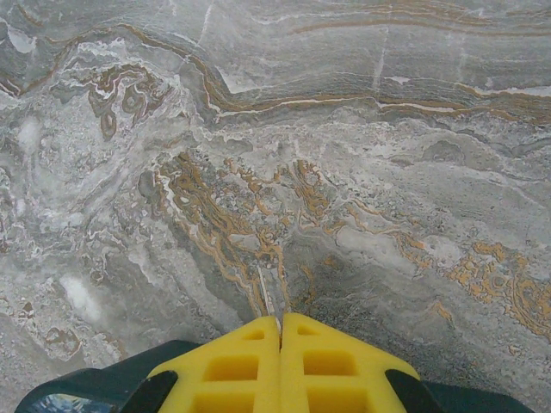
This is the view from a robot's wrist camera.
From where the picture was taken, pixel 13,187 is about 20.5 centimeters away.
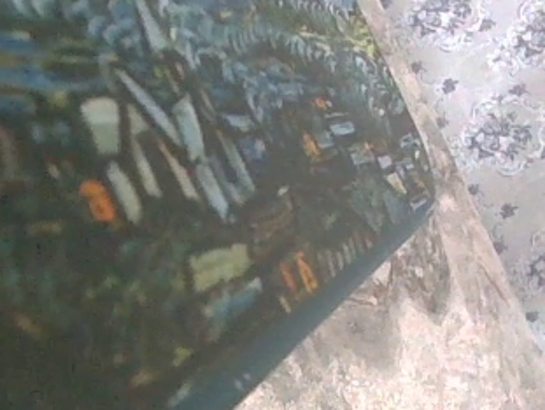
From where the picture was taken, pixel 460,326 is about 37.2 centimeters away.
